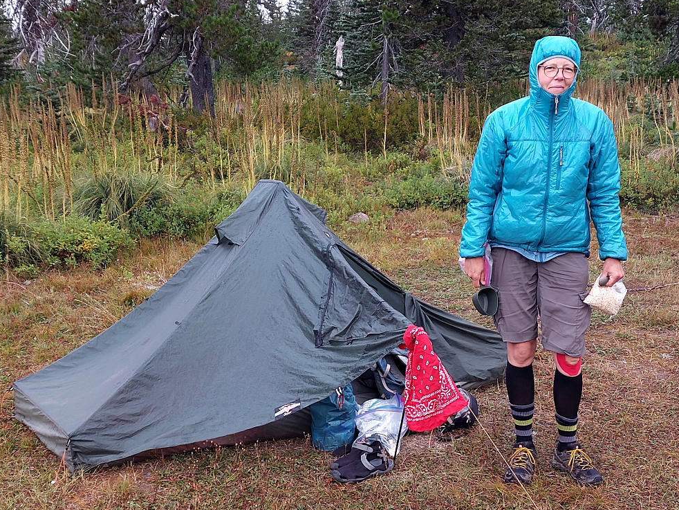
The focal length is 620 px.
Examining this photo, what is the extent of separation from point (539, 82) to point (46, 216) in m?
5.50

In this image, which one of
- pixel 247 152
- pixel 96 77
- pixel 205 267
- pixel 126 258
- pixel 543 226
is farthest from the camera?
pixel 96 77

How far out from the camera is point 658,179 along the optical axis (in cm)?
893

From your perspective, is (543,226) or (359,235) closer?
(543,226)

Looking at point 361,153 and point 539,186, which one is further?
point 361,153

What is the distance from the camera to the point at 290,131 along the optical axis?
10741mm

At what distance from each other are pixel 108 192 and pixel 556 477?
580 centimetres

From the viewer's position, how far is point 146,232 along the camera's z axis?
7019 mm

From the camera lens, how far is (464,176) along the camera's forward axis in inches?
365

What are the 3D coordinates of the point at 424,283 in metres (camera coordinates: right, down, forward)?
(0.81, 0.27, 5.96)

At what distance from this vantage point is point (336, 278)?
3419 millimetres

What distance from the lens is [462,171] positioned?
9324 millimetres

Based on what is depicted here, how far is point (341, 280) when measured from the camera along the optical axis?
341 centimetres

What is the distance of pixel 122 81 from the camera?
11058mm

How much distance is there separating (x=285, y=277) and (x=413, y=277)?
2.98 m

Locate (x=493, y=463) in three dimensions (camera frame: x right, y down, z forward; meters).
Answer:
(0.75, 1.02, 3.03)

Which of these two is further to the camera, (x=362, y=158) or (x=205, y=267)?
(x=362, y=158)

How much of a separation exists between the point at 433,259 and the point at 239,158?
132 inches

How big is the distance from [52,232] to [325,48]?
14.6 m

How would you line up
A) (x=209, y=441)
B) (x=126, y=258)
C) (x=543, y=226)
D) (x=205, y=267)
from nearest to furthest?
(x=543, y=226) → (x=209, y=441) → (x=205, y=267) → (x=126, y=258)

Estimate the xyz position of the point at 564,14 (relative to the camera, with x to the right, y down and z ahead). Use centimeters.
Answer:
(447, -476, 1238)

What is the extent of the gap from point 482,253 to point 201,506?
1659 mm

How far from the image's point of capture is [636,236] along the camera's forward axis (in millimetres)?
7447
